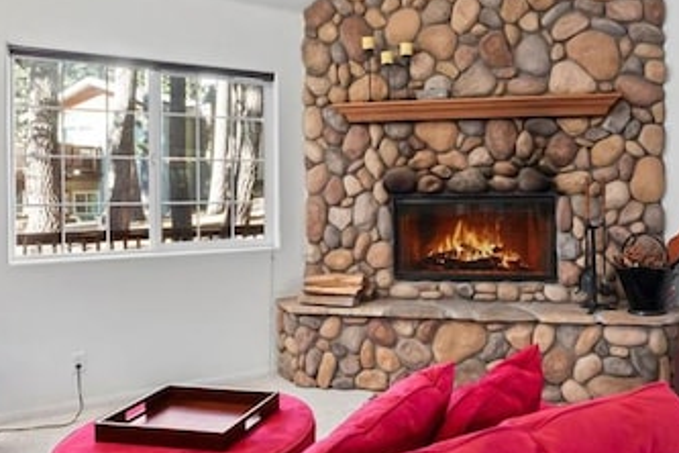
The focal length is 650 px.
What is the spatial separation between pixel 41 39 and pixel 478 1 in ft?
8.40

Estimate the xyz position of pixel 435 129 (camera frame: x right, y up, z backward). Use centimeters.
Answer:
(63, 63, -412)

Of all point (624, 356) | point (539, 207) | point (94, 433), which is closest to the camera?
point (94, 433)

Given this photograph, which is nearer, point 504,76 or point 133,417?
point 133,417

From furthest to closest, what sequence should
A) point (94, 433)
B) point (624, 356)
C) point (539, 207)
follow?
point (539, 207)
point (624, 356)
point (94, 433)

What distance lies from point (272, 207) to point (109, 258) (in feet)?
3.49

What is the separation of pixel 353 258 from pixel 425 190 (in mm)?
670

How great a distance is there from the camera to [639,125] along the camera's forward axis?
3578 millimetres

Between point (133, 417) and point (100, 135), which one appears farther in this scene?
point (100, 135)

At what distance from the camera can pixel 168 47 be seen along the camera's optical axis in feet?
13.7

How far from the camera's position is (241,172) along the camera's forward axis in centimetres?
456

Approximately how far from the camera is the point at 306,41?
4483 millimetres

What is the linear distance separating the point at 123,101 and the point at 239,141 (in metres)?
0.75

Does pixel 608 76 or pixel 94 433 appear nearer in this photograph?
pixel 94 433

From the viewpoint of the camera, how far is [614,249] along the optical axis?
3.66m

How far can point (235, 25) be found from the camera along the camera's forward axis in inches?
171

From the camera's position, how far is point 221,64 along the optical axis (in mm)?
4331

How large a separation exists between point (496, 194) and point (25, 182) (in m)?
2.74

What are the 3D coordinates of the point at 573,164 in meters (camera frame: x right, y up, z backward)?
(1.43, 0.38, -3.76)

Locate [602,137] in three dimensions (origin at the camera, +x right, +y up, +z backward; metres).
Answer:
(1.59, 0.53, -3.68)

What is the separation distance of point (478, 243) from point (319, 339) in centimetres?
117

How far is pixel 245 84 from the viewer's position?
4.51m

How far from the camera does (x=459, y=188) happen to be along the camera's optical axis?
404 centimetres
